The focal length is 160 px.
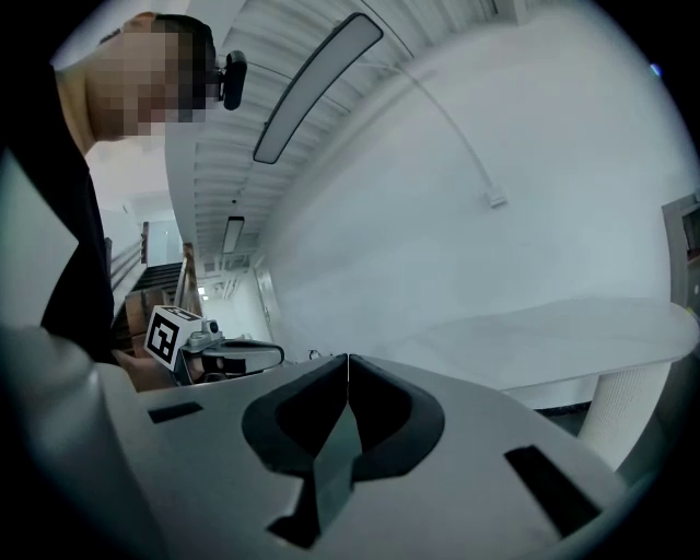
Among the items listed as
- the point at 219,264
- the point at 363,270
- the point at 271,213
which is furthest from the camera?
the point at 219,264

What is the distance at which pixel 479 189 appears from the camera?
2.299 feet

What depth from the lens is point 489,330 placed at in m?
0.771

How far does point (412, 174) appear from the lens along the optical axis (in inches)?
37.17

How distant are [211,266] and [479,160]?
5.447 m

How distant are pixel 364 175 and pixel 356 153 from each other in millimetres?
251

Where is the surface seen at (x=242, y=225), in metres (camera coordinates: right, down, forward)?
(-1.575, -0.759, 2.078)

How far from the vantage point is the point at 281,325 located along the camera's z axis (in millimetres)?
3022

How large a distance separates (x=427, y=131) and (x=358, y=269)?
1.152 meters

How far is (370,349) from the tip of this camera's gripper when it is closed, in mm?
1500

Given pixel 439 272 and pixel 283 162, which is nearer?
pixel 439 272

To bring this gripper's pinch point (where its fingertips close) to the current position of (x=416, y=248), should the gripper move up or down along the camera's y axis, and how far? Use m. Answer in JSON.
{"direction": "up", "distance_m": 0.247}

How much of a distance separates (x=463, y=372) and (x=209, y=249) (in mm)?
4664

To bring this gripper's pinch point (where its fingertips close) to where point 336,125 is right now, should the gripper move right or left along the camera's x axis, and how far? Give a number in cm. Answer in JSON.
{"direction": "left", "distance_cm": 14.2}

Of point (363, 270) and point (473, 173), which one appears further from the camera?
point (363, 270)

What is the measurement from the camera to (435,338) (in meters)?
1.017

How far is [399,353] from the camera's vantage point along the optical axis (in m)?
1.240

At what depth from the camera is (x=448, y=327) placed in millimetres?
947

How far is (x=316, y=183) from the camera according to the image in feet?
5.371

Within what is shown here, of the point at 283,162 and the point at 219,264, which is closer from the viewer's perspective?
the point at 283,162

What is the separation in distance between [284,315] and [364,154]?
8.781ft

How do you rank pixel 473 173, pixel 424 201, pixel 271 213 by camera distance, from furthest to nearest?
pixel 271 213 → pixel 424 201 → pixel 473 173

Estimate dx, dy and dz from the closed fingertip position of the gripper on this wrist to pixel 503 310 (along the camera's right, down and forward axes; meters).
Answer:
(0.843, 0.122, 0.601)

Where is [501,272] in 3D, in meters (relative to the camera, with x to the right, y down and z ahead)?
(0.798, -0.029, 0.699)

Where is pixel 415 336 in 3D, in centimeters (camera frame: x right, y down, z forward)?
(46.7, 42.5, 112.7)

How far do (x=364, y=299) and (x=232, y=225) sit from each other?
6.891ft

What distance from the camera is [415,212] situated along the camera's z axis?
99.0cm
